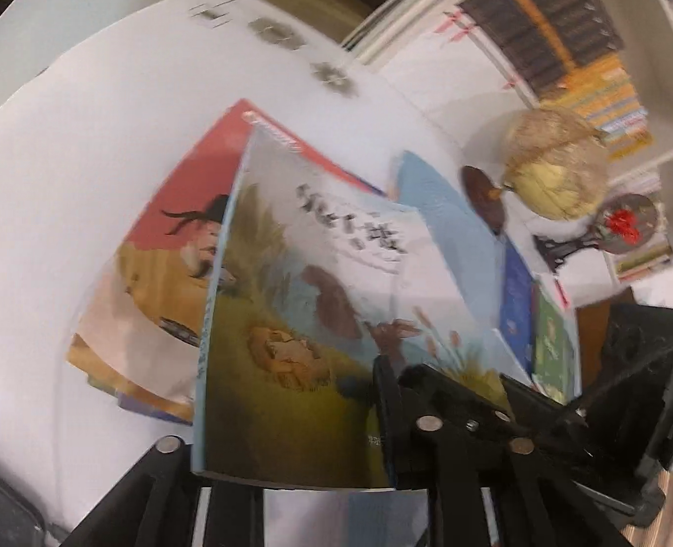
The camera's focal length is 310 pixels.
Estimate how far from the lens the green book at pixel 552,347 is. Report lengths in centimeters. 45.3
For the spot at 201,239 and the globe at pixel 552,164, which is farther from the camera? globe at pixel 552,164
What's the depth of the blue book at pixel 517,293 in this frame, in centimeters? 42.9
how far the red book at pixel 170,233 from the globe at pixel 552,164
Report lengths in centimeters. 42.7
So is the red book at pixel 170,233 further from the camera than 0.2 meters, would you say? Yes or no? No.
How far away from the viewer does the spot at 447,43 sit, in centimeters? 34.3
